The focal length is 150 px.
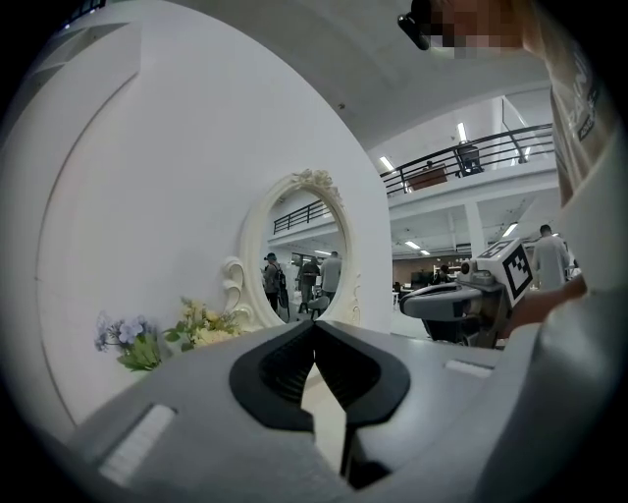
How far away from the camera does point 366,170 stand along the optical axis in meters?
1.10

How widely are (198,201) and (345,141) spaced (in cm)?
105.8

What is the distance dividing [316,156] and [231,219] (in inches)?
21.64

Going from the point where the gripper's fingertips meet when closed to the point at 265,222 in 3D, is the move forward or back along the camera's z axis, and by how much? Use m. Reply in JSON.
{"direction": "forward", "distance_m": 0.357}

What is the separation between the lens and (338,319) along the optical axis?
0.63 meters

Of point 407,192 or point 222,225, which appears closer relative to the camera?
point 222,225

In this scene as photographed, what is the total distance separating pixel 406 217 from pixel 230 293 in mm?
3584

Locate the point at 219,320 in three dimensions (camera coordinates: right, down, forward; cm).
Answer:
(-24.3, 18.6, 32.0)

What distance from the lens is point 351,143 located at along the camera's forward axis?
1.02 metres

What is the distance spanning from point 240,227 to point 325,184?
41.8 centimetres

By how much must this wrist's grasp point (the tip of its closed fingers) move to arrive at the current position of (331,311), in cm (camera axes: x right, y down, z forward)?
(7.1, 24.1, 53.8)

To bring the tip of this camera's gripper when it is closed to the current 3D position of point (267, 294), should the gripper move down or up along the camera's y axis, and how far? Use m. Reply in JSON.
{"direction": "down", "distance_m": 0.098}

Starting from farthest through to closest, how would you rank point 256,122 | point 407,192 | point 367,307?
point 407,192 → point 367,307 → point 256,122

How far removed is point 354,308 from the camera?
0.73m

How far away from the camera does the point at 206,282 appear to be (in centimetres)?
35.9

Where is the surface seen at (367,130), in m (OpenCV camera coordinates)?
(1.551, -3.427, 3.483)

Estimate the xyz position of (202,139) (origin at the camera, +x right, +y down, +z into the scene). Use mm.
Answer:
(-382, -372, 368)

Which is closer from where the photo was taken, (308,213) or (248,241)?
(248,241)

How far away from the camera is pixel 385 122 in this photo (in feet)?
10.26

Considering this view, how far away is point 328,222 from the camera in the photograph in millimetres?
728

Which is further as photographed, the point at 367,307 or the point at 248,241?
the point at 367,307

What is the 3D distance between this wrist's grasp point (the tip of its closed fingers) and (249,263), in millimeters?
356

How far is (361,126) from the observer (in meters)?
3.43

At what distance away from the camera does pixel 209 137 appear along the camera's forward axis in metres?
0.38

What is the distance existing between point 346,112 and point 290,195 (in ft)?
14.78

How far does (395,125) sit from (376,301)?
4.74 meters

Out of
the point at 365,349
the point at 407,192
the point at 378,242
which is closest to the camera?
the point at 365,349
